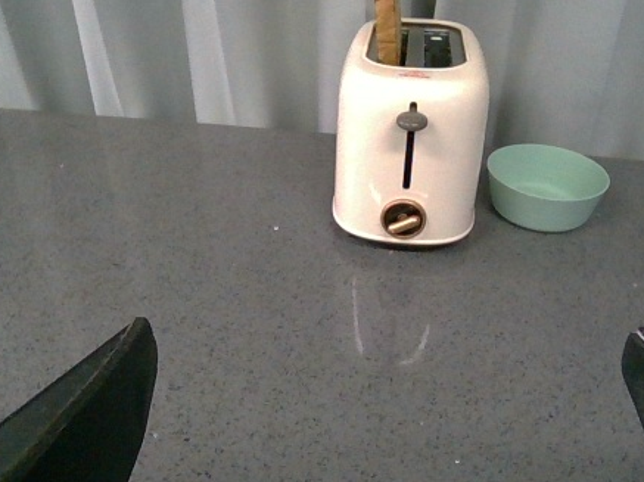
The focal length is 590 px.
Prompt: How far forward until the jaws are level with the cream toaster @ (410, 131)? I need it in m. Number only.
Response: 0.362

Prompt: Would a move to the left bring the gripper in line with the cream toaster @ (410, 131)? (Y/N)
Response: N.

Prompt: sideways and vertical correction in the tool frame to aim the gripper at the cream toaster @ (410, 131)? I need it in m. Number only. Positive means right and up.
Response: 0.054, -0.105

